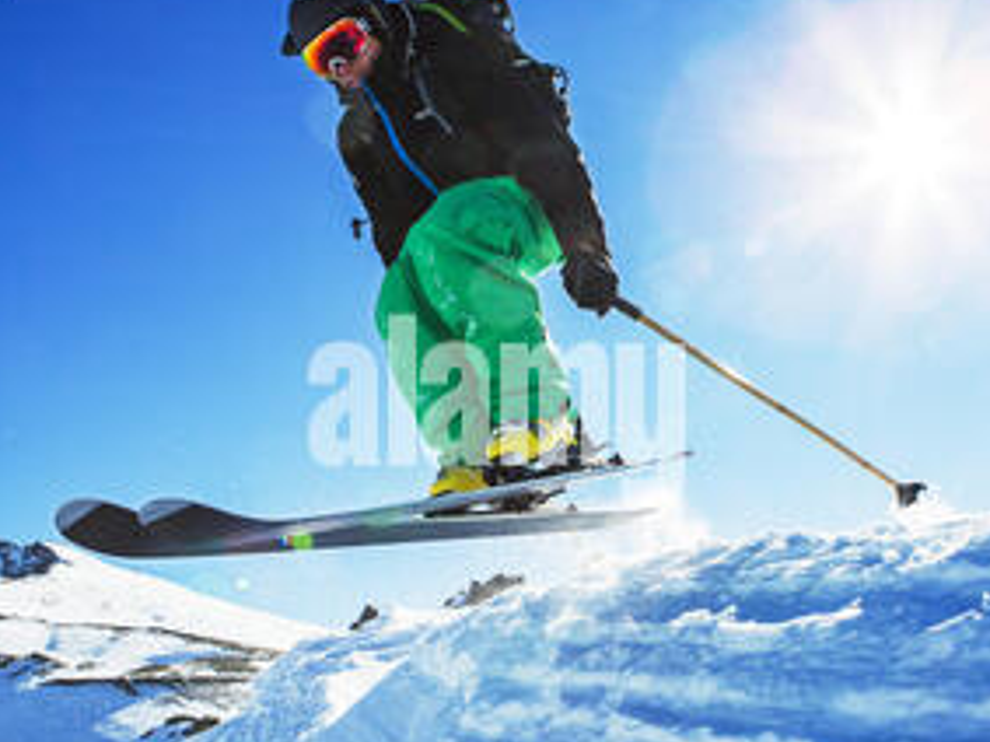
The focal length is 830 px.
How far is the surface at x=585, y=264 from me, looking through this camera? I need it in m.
~2.31m
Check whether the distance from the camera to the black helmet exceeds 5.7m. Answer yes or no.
No
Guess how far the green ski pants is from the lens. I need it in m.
~2.18m
